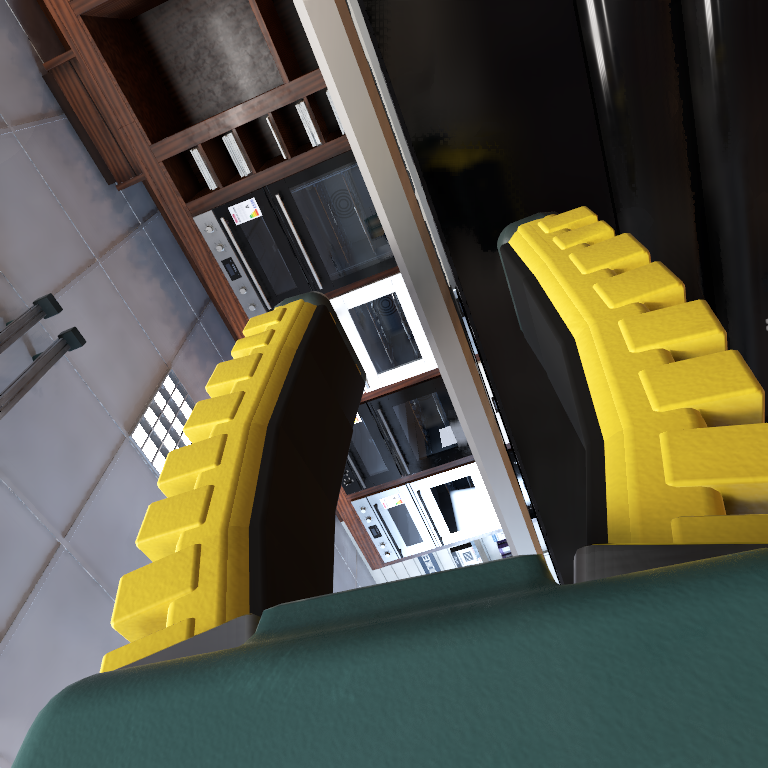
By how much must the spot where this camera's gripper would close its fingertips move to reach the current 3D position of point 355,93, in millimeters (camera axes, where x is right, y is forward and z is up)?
(-16, -10, 48)

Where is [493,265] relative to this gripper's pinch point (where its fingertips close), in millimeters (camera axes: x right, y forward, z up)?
(21, 29, 19)

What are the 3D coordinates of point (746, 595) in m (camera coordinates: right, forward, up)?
(0.026, 0.043, -0.015)

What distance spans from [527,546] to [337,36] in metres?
0.16

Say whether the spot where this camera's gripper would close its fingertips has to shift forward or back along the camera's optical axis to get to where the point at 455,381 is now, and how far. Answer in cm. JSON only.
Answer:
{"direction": "forward", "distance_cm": 2.7}

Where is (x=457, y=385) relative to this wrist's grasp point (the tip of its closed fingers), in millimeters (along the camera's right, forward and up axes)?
(11, 28, -16)

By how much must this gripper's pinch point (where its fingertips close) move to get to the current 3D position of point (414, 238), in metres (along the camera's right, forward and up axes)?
(-0.003, 0.006, 0.021)

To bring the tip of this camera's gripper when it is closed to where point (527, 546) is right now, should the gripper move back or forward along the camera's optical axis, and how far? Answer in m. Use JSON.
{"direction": "forward", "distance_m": 0.060}

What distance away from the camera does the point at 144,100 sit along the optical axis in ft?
9.16

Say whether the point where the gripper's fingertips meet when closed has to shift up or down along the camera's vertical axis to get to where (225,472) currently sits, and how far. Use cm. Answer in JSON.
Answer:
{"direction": "down", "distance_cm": 3.0}

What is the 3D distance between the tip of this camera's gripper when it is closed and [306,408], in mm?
39

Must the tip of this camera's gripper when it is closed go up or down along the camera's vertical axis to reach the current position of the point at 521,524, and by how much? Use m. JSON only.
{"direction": "down", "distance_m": 0.061}

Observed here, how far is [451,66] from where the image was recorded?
14.3cm

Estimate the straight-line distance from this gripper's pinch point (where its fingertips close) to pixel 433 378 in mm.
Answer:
3210

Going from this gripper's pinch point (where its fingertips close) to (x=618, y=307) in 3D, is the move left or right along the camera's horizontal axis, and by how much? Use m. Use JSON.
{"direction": "right", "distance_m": 0.026}

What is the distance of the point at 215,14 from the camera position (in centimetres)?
296.4

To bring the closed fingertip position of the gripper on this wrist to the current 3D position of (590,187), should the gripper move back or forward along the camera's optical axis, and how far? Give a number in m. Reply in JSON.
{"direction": "forward", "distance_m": 0.019}

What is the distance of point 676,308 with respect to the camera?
0.09 m
